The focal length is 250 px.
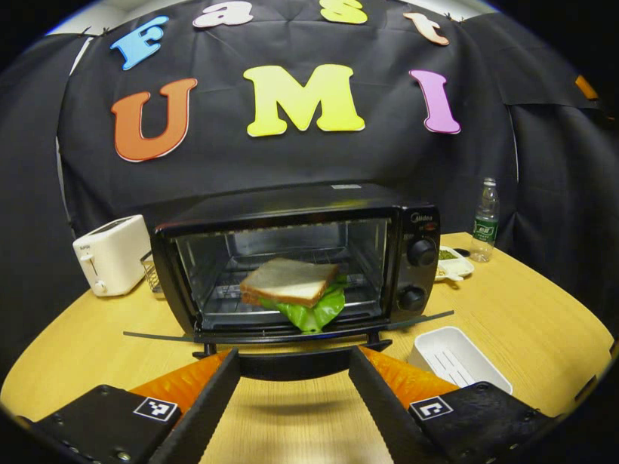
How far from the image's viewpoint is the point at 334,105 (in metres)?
0.57

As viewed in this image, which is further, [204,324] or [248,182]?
[248,182]

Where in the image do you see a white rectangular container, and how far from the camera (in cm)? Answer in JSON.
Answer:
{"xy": [459, 357], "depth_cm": 20.3}

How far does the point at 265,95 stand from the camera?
21.50 inches

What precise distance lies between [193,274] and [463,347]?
0.34 meters

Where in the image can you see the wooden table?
(519, 328)

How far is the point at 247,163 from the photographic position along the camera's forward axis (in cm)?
57.7

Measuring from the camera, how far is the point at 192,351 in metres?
0.26

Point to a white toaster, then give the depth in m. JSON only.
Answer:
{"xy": [112, 253], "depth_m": 0.355}

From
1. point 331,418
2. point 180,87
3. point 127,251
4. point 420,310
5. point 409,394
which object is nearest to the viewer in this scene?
point 409,394

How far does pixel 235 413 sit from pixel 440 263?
0.44 meters

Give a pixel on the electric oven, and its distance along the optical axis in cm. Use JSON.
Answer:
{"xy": [300, 263], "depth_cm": 33.0}

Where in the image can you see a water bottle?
[483, 222]

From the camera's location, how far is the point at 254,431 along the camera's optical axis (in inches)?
5.89

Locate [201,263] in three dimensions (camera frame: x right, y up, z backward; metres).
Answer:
(-0.145, -0.047, -0.300)

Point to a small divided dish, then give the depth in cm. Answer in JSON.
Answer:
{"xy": [454, 263], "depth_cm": 42.0}

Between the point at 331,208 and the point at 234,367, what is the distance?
6.91 inches

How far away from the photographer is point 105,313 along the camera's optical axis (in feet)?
1.05

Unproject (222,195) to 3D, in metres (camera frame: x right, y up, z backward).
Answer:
(-0.221, 0.111, -0.583)

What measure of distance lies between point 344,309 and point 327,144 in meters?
0.48

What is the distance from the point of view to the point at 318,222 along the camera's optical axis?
0.23 meters

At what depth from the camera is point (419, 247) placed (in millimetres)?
238
